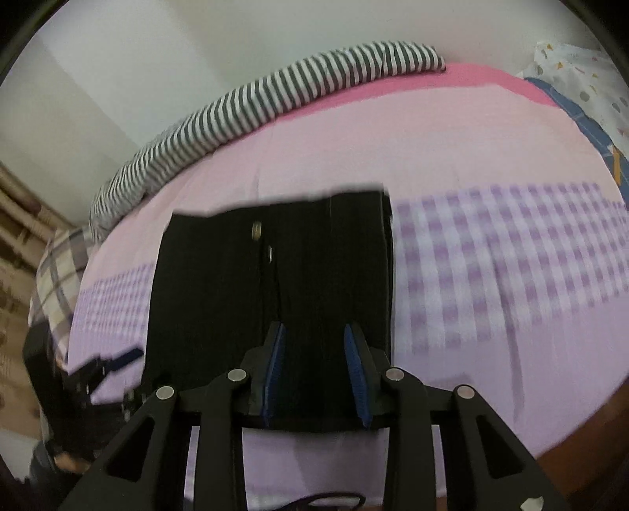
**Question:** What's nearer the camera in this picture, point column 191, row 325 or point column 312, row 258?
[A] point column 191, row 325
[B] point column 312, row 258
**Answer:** B

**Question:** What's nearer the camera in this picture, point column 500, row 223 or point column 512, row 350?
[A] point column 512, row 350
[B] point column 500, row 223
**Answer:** A

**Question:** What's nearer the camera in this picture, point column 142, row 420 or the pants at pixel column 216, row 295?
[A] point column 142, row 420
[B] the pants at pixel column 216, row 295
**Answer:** A

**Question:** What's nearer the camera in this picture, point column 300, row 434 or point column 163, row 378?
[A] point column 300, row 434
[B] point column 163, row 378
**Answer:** A

